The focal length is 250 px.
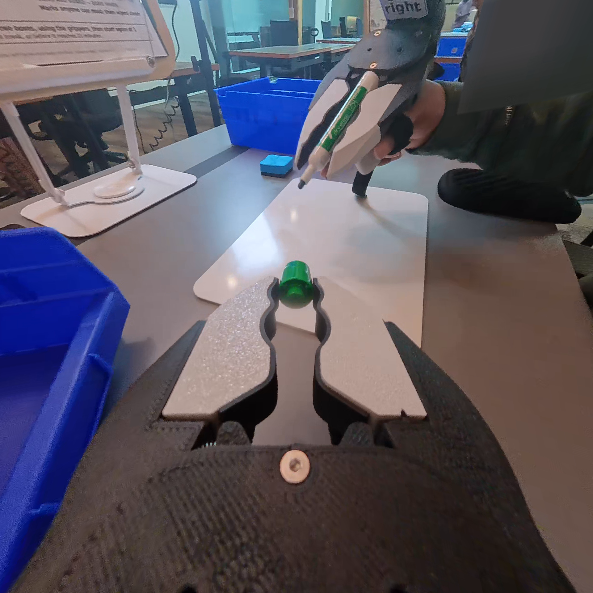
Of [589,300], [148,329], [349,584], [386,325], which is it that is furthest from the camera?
[589,300]

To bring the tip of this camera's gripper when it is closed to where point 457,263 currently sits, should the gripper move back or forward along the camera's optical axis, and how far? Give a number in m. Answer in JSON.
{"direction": "forward", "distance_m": 0.146}

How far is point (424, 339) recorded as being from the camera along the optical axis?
22.1 cm

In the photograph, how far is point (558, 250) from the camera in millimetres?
307

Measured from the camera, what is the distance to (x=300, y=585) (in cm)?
3.7

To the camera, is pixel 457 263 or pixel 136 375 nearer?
pixel 136 375

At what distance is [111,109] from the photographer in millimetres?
1426

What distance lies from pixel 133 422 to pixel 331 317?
68 millimetres

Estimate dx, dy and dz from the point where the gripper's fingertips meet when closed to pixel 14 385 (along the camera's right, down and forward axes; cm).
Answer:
(-21.7, 7.7, 4.7)

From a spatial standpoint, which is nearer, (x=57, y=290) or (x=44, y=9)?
(x=57, y=290)

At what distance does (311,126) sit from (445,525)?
0.907 feet

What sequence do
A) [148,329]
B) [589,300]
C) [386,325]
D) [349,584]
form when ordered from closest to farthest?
[349,584]
[386,325]
[148,329]
[589,300]

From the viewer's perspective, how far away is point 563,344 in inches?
8.51

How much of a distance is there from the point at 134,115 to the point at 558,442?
5.02 metres

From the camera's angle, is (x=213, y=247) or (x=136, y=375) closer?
(x=136, y=375)

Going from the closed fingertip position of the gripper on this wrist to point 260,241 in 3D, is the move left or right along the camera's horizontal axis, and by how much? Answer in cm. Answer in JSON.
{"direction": "left", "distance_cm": 4.7}

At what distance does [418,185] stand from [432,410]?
466 mm

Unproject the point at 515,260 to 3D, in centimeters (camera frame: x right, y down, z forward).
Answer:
(25.8, -4.2, 29.4)

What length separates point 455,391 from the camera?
70 millimetres

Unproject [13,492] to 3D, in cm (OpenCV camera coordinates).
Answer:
(-12.3, 8.5, 10.8)

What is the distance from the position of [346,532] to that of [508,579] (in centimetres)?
2.4

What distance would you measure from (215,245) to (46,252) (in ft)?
0.55

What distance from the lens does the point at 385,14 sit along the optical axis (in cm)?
22.6

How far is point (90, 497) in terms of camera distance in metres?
0.05

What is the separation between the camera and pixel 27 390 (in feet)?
0.62

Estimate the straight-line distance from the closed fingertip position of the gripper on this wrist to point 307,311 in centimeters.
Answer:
10.0

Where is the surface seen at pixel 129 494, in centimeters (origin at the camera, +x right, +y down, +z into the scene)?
(-3.1, 3.6, 4.6)
